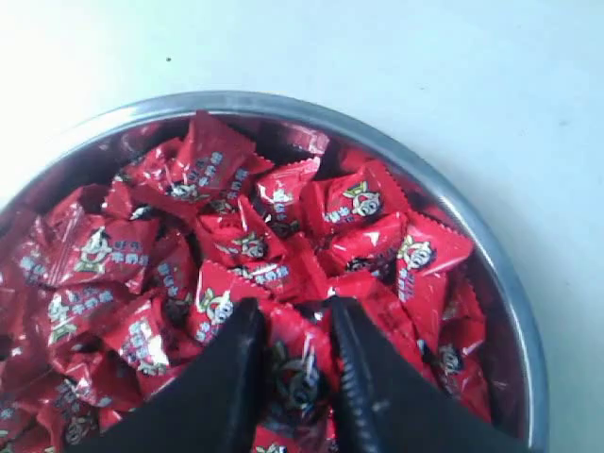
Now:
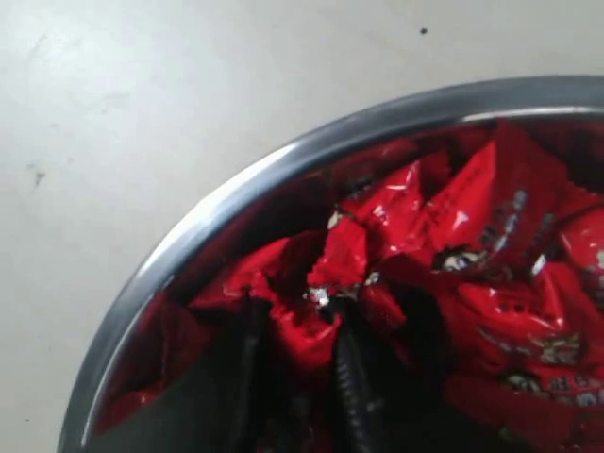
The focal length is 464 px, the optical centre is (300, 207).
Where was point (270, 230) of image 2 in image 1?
[64, 186]
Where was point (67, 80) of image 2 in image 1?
out of view
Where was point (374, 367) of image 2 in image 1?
on the gripper
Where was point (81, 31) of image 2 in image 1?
out of view
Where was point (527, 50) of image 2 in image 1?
[235, 69]
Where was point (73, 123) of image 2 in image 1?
out of view
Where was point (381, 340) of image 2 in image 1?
on the gripper
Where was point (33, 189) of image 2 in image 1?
out of view
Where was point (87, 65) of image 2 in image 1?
out of view
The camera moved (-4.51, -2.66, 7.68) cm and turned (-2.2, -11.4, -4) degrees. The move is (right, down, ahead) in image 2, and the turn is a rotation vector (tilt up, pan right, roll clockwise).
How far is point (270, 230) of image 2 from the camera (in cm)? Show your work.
Match in image 1: (64, 186)
Lens distortion: small
Without the rotation = (64, 186) rotated by (2.2, 11.4, 4) degrees = (173, 158)
Parallax in x = 173 - 270 = -97 px
Pixels from centre = 173 - 300 = -127 px
Depth = (focal length * move right - pixels from centre * move ahead) / parallax = (464 * (-4.51) - (-127) * 7.68) / (-97) = (-2092.64 - (-975.36)) / (-97) = -1117.28 / (-97) = 11.5 cm
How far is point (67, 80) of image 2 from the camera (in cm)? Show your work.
Match in image 1: out of view, so can't triangulate
Estimated depth ≈ 16.7 cm
